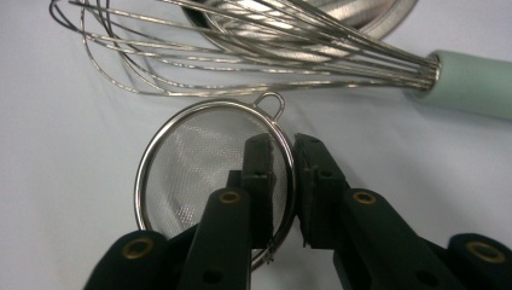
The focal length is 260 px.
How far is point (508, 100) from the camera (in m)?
0.11
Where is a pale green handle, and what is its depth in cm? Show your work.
Position in the image: (471, 88)
Edge pixels: (463, 109), (473, 57)
Apparent size = sqrt((473 - 463)^2 + (109 - 57)^2) = 53 px
Actual size: about 2.2 cm
Distance from the camera = focal length * actual size / apparent size = 260 * 2.2 / 53 = 10.8 cm
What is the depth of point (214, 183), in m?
0.10
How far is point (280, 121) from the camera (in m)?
0.13
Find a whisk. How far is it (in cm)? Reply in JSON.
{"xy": [286, 48], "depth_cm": 13.9}
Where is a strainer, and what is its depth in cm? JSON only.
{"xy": [195, 150], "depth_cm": 9.9}
